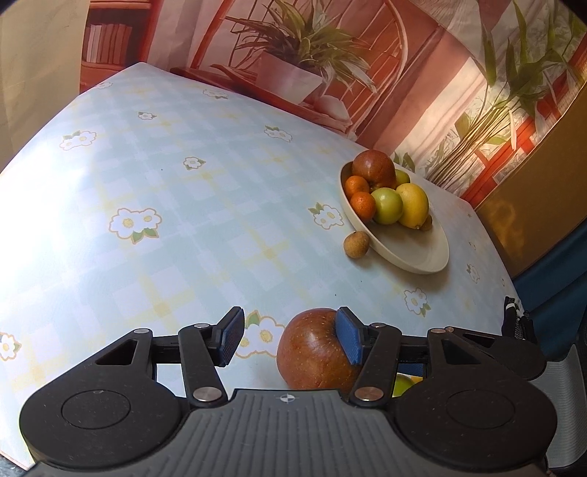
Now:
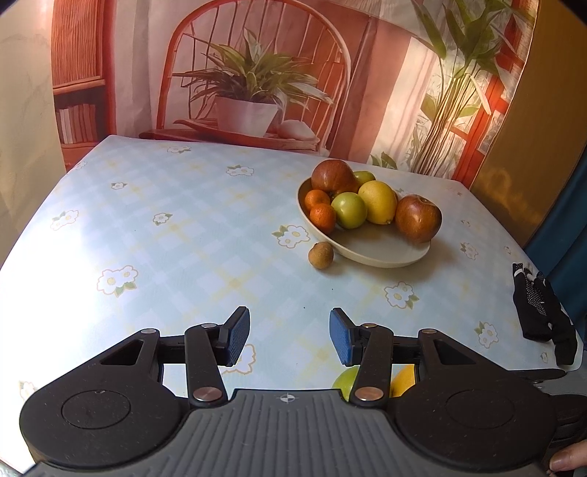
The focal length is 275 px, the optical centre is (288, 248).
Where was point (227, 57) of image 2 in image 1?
[288, 16]
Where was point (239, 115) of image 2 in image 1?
[281, 76]
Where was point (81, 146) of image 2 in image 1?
[104, 67]
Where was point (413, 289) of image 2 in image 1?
[427, 298]
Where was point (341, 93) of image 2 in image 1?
[387, 86]
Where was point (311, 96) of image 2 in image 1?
[358, 79]
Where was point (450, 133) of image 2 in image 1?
[474, 155]
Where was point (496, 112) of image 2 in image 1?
[520, 150]
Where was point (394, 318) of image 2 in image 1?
[410, 321]
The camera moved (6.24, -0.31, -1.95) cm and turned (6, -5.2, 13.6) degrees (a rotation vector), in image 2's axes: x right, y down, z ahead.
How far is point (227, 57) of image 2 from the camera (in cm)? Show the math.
In image 1: (288, 16)
Lens distortion: too large to triangulate
Estimated depth: about 45.9 cm
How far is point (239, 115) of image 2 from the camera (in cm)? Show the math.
In image 1: (281, 76)
Lens distortion: too large to triangulate
Estimated depth: about 55.6 cm
